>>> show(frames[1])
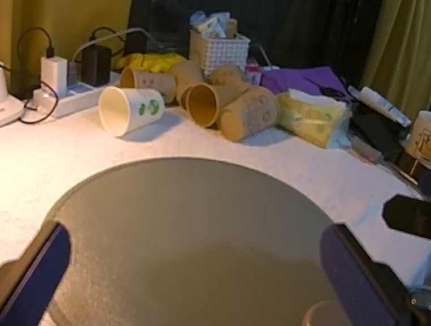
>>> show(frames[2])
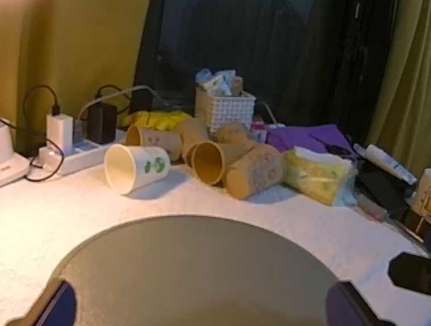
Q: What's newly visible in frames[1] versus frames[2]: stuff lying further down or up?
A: Down.
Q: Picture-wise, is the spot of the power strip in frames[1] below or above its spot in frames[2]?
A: Above.
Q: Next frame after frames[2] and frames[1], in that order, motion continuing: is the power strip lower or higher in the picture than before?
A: Higher.
